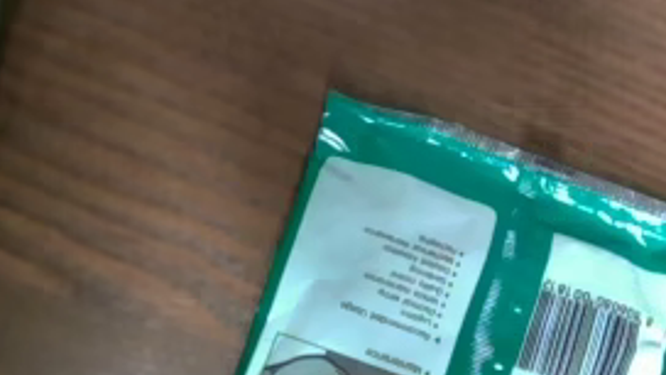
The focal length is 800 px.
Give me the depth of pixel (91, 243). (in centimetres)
26.1 centimetres
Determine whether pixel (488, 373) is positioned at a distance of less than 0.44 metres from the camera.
yep
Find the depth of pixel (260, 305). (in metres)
0.255 metres
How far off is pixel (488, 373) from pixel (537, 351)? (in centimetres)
1.8 centimetres
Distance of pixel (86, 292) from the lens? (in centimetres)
25.8 centimetres
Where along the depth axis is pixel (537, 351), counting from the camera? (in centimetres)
25.1 centimetres
